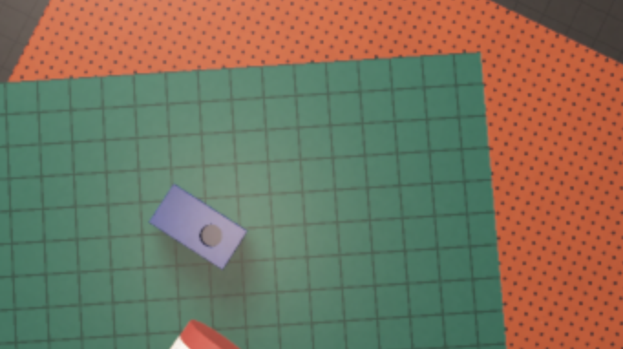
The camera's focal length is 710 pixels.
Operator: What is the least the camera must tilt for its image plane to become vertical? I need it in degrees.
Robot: ~84 deg.
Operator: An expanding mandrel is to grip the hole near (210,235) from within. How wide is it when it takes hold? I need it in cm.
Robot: ~1.8 centimeters.
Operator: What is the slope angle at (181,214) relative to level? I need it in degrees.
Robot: ~0 deg.
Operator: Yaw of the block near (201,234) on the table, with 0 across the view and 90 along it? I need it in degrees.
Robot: ~32 deg.
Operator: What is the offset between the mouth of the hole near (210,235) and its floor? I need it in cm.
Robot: ~2.6 centimeters.
